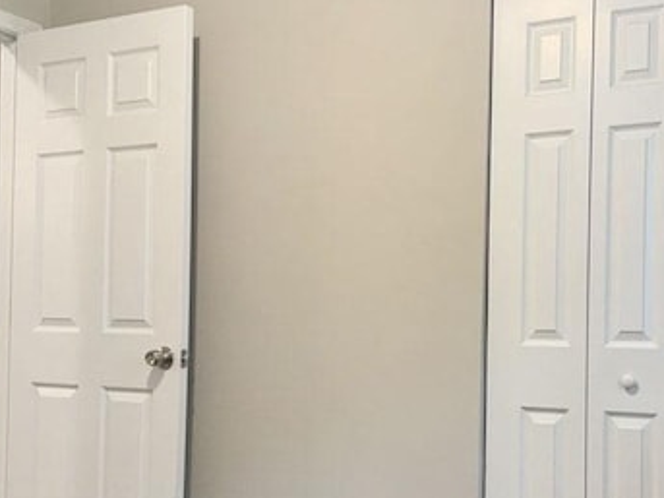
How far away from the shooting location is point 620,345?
2.20m

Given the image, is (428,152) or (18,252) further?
(18,252)

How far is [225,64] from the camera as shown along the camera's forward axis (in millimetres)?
2928

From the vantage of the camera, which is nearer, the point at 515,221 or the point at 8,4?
the point at 515,221

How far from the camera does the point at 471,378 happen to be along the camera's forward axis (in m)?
2.39

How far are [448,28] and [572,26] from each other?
0.37 metres

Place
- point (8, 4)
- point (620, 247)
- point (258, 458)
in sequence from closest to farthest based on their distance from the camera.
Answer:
point (620, 247) → point (258, 458) → point (8, 4)

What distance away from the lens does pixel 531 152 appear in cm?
238

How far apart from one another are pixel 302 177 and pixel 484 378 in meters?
0.86

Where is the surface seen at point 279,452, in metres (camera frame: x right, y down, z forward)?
(-0.16, 0.64, 2.69)

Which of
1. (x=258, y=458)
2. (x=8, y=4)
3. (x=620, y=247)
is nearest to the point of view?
(x=620, y=247)

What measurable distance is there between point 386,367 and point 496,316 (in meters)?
0.37

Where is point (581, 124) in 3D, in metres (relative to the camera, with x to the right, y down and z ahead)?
(0.68, -0.34, 2.30)

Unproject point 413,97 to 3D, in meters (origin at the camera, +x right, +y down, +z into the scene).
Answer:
(0.24, -0.44, 2.57)

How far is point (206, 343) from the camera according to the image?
113 inches

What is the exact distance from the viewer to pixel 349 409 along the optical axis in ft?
8.46

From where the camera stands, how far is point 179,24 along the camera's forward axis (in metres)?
2.84

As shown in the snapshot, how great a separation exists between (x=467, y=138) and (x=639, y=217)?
1.79 feet

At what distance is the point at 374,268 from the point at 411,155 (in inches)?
13.7

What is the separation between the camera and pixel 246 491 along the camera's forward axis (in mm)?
2738

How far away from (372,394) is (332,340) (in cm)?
21

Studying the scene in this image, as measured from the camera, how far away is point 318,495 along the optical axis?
2602 mm

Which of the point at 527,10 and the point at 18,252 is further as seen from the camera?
the point at 18,252
